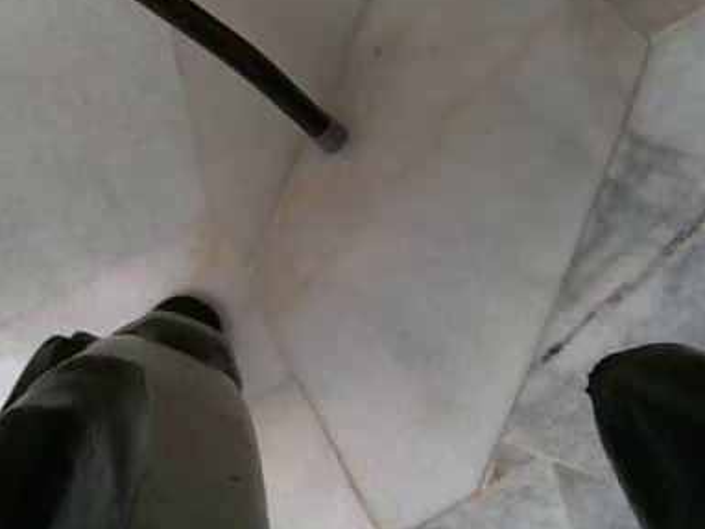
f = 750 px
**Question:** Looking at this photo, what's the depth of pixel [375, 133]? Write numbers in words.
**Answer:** six hundred twenty-two millimetres

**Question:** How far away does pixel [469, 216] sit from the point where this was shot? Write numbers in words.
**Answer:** six hundred thirty-six millimetres

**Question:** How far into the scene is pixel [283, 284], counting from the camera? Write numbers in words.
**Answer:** six hundred twelve millimetres

